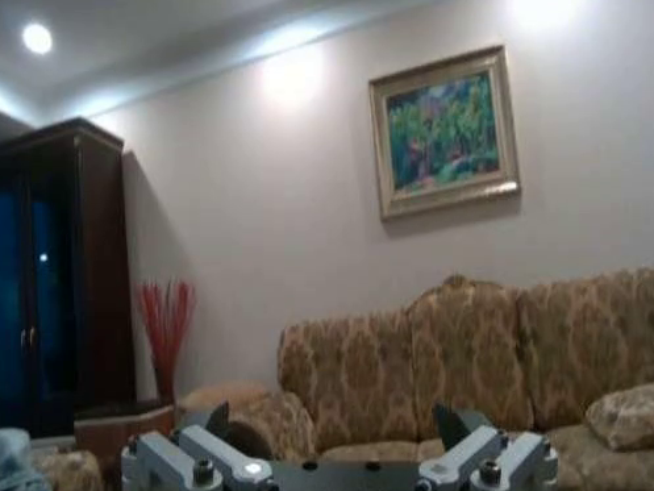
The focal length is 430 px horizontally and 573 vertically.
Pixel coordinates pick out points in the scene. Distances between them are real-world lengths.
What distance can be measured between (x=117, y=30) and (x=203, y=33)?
55.8 cm

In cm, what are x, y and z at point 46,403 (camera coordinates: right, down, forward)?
(-180.3, 76.0, 262.5)

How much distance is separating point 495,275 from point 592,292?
1.670 feet

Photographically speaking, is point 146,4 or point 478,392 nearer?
point 478,392

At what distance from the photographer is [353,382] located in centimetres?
225.5

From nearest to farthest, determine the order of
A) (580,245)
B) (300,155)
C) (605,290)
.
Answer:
(605,290)
(580,245)
(300,155)

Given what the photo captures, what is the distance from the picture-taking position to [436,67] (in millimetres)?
2616

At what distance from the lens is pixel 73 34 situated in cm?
280.6

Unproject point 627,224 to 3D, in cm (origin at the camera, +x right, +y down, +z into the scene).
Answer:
(159.8, -8.2, 234.5)

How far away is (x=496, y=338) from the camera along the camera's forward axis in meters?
2.145

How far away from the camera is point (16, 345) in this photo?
2.726 meters

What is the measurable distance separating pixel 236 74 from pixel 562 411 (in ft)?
8.051

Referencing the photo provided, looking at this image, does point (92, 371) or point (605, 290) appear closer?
point (605, 290)

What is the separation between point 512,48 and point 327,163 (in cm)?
119.2

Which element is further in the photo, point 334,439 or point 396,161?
point 396,161

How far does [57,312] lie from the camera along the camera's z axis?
2672mm

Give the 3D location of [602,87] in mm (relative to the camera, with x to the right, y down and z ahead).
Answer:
(1507, -647, 2435)

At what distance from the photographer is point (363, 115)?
2733 mm

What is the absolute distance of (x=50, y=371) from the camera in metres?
2.641

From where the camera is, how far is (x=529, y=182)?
2482 mm

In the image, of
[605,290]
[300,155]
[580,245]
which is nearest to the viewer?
[605,290]

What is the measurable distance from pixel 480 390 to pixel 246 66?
83.98 inches

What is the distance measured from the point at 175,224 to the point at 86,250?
1.910ft
